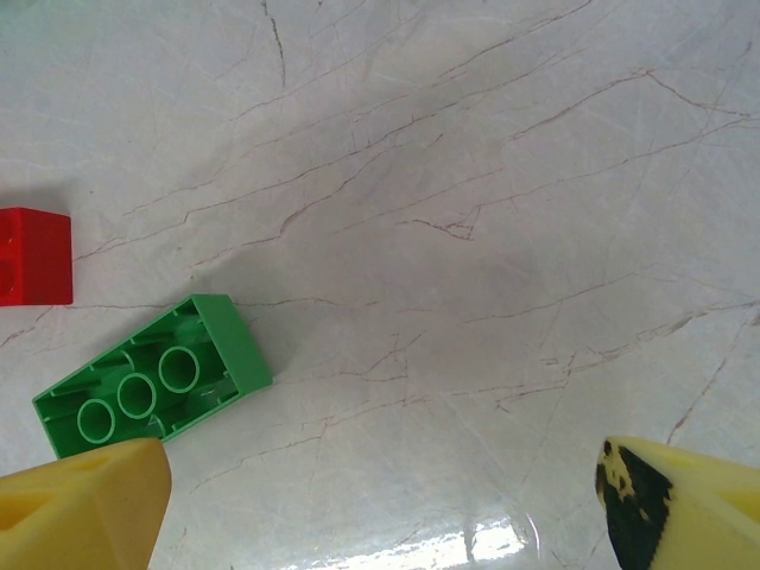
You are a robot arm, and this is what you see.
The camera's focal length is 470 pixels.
[request] I need the red lego @ [36, 238] at the long green lego @ [194, 361]. Do I move it left or right in the picture?
A) left
B) right
[reply] B
[request] With the long green lego @ [194, 361] as the fixed target, is the red lego @ [36, 238] moved down or up in the image?
A) up
B) down
[reply] B
